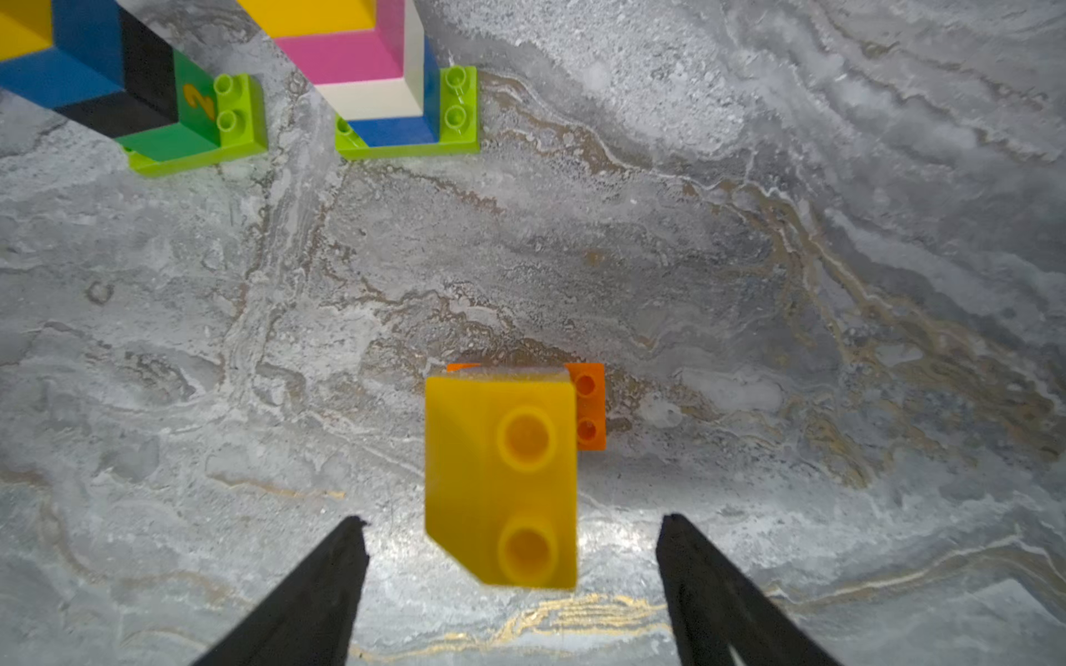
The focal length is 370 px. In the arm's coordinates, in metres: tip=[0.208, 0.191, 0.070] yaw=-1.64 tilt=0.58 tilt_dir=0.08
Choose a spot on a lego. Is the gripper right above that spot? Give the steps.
Lego: pixel (501, 419)
Spot straight below the gripper: (533, 473)
Offset right in the picture ≈ 0.001 m
Offset up in the picture ≈ 0.032 m
Picture right, in the arm's axes = (cos(yaw), sin(yaw)) = (cos(-1.64), sin(-1.64)) = (-0.069, -0.998)
Picture up, in the arm's axes = (-sin(yaw), cos(yaw)) = (0.998, -0.069)
Move = offset right * picture right + offset up * picture up = 0.001 * (-0.069, -0.998) + 0.032 * (0.998, -0.069) = (0.032, -0.003) m
Goal = tip + move = (0.208, 0.191) + (0.032, -0.003) = (0.240, 0.188) m
Distance to move = sqrt(0.032^2 + (-0.003)^2) = 0.032 m
Lined up (within 0.02 m)? 0.032 >= 0.02, so no
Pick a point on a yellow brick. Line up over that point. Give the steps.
Yellow brick: pixel (320, 24)
Spot straight below the gripper: (533, 473)
Offset right in the picture ≈ -0.054 m
Offset up in the picture ≈ 0.127 m
Picture right, in the arm's axes = (cos(yaw), sin(yaw)) = (cos(-1.64), sin(-1.64)) = (-0.069, -0.998)
Picture up, in the arm's axes = (-sin(yaw), cos(yaw)) = (0.998, -0.069)
Move = offset right * picture right + offset up * picture up = -0.054 * (-0.069, -0.998) + 0.127 * (0.998, -0.069) = (0.130, 0.045) m
Goal = tip + move = (0.208, 0.191) + (0.130, 0.045) = (0.338, 0.236) m
Distance to move = sqrt(0.130^2 + 0.045^2) = 0.138 m
Lined up already (within 0.02 m)? 0.138 >= 0.02, so no
